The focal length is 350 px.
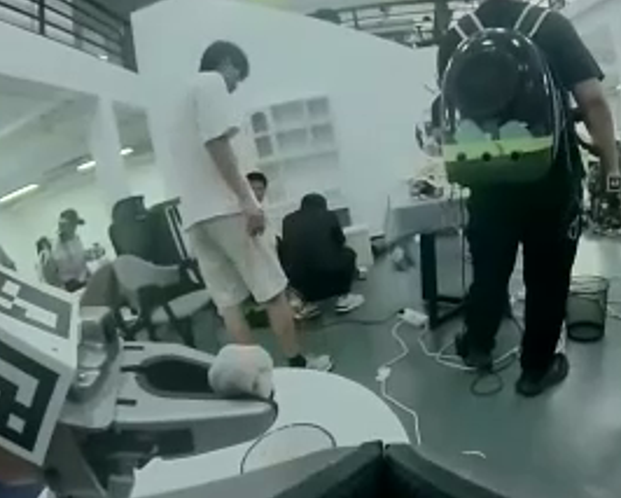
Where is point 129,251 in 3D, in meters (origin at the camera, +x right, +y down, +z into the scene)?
(-1.537, 0.011, 2.934)

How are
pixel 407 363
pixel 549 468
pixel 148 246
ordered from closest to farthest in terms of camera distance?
pixel 549 468 → pixel 407 363 → pixel 148 246

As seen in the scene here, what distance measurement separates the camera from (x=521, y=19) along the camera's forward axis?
0.91 m

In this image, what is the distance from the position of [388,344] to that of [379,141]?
297.2 centimetres

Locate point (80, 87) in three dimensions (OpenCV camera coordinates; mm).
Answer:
(-2596, -1762, 3550)

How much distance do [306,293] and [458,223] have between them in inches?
60.59

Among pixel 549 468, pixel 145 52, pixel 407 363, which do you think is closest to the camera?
pixel 549 468

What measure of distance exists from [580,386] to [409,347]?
0.97m

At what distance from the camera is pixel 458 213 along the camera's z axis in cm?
167.4

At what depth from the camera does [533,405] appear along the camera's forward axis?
1.22 m

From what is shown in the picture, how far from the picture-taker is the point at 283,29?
4.12 meters

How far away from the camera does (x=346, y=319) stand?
8.586 feet

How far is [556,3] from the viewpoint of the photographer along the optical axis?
14.093ft

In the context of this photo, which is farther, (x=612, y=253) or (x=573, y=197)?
(x=612, y=253)

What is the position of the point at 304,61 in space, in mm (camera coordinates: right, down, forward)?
(-134, -2323, 4178)

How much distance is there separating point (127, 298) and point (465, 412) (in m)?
2.04

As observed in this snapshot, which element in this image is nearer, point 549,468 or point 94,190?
point 549,468

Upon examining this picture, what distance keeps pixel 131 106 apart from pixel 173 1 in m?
1.49

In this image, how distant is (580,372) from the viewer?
1.28 m

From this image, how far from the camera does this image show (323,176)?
4410 mm

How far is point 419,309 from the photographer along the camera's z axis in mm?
2420

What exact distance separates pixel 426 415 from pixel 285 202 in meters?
3.48

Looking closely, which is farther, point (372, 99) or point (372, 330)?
point (372, 99)
